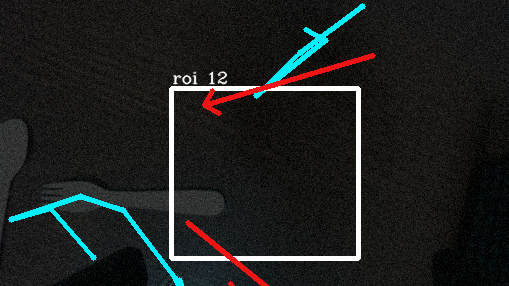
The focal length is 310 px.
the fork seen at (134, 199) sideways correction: 13.6 cm left
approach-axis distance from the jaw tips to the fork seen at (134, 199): 16.4 cm
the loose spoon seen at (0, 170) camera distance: 27.1 cm
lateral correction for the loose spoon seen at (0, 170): 25.1 cm left
